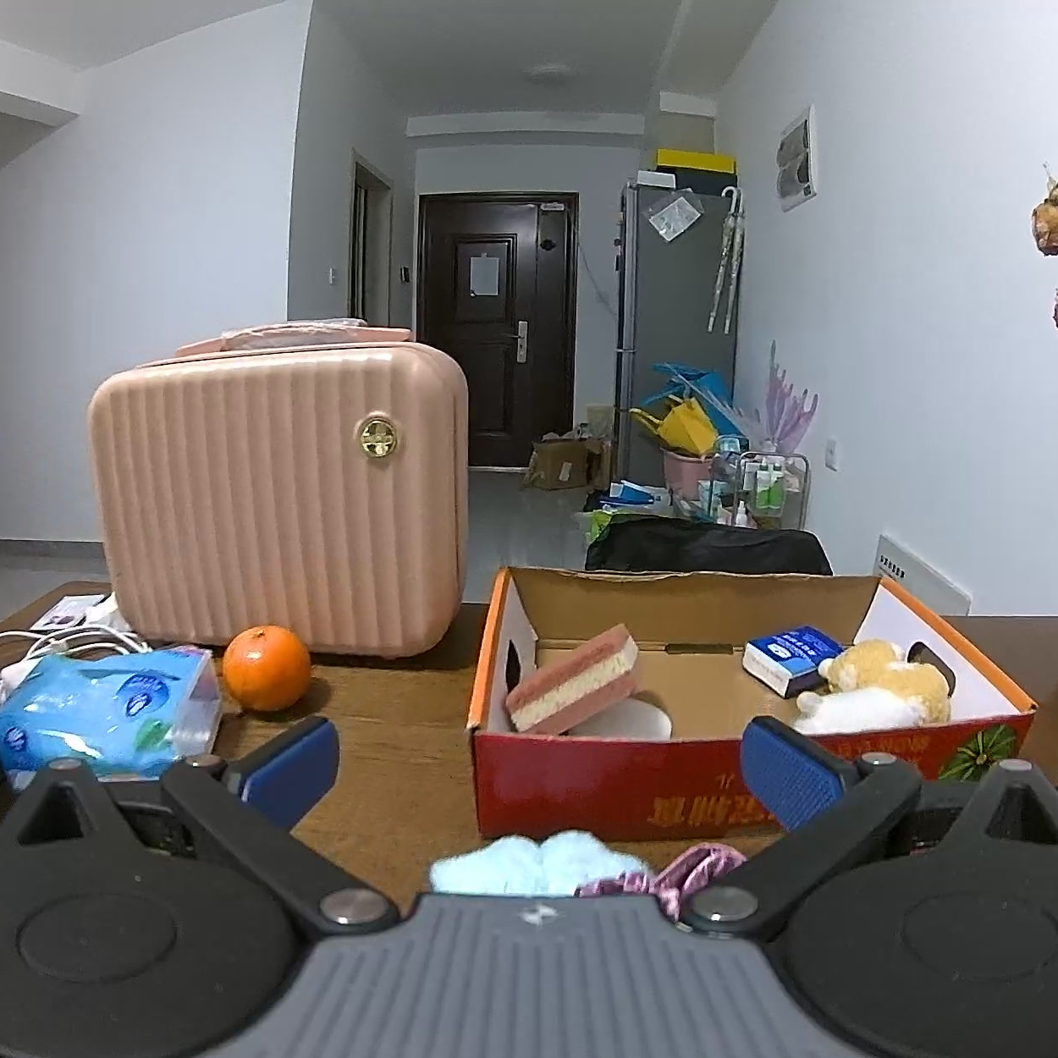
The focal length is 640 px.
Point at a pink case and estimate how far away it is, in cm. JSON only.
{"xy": [279, 500], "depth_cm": 41.6}
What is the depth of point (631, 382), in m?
2.826
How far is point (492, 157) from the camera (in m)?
3.898
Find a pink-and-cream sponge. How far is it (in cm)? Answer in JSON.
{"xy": [575, 691], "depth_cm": 32.3}
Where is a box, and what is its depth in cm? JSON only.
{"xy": [630, 788], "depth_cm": 28.7}
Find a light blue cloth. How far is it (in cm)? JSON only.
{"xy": [537, 864], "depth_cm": 24.4}
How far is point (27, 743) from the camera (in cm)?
26.0
